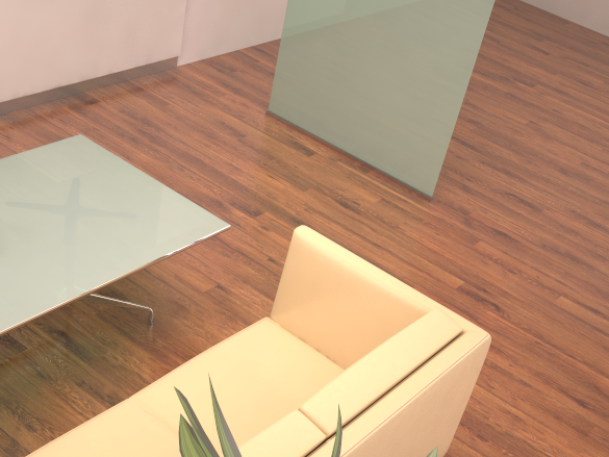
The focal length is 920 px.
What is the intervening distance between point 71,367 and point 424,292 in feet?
6.28

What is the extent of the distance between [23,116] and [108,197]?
1.94m

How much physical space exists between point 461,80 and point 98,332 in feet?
8.38

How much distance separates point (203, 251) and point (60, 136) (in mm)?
1323

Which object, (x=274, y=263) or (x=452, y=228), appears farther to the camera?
(x=452, y=228)

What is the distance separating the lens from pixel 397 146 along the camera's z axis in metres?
5.72

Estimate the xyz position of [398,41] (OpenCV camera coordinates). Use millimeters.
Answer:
(539, -1064, 5501)

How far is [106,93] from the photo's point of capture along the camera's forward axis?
6064 mm

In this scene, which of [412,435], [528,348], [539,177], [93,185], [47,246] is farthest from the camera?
[539,177]

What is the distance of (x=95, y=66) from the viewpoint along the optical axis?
5962 millimetres

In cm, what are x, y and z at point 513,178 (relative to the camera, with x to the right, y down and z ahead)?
(138, -32, 618)

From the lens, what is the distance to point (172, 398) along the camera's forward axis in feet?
10.3

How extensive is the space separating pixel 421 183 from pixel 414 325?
2.70 meters

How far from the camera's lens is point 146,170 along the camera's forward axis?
5.32m

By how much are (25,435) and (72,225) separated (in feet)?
2.79

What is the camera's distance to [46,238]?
3.57 meters

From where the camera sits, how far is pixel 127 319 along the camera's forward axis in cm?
414

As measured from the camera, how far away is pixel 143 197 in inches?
156

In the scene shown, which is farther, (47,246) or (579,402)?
(579,402)

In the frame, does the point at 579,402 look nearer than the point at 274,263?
Yes

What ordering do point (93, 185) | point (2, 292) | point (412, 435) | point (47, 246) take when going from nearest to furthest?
point (412, 435), point (2, 292), point (47, 246), point (93, 185)

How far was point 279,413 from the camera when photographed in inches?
126

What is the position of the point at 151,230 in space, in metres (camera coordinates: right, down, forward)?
(-0.62, 0.01, 3.76)
